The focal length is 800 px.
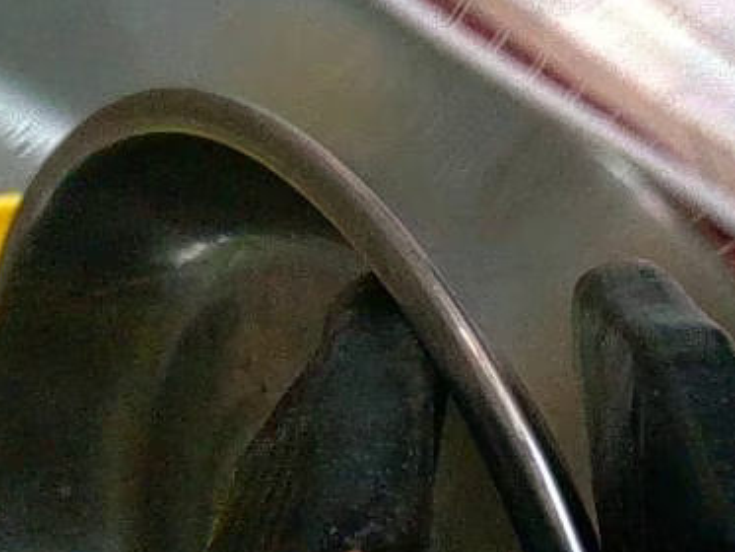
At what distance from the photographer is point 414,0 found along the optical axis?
0.289m

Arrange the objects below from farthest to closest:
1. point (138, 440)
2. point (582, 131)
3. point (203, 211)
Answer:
point (582, 131)
point (138, 440)
point (203, 211)

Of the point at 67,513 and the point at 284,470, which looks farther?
the point at 67,513

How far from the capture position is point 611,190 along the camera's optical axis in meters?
0.308

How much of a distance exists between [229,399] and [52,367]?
1.57 inches

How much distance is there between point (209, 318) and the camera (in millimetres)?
151

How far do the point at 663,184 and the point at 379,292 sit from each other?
0.820ft

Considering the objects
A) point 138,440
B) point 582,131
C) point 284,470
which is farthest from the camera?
point 582,131

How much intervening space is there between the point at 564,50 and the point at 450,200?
90mm

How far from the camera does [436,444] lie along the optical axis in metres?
0.069

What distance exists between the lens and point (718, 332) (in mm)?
73

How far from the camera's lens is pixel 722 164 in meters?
0.352

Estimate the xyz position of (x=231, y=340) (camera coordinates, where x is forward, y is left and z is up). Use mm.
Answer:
(149, 25, -12)

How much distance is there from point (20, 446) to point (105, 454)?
1.7 centimetres

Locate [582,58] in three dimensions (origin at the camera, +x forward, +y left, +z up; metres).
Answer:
(0.353, -0.099, 0.101)

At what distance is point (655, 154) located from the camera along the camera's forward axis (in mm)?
300

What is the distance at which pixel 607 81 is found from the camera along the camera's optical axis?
13.79 inches

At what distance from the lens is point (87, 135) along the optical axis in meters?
0.128

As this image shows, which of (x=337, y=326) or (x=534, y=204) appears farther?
(x=534, y=204)

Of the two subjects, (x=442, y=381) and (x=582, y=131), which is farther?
(x=582, y=131)

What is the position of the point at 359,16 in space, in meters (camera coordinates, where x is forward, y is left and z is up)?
(0.298, 0.003, 0.099)

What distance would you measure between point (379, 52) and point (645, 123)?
122 mm
